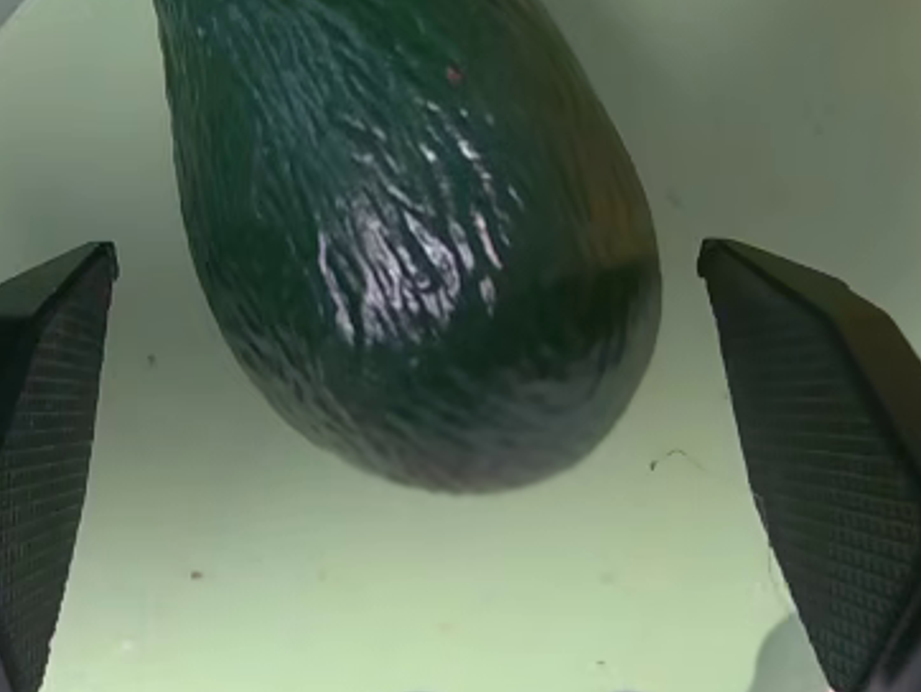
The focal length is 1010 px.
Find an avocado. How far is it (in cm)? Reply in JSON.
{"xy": [395, 255], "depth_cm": 11.8}
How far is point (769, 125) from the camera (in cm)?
17.3
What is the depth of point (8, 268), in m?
0.165
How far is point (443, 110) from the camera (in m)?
0.118
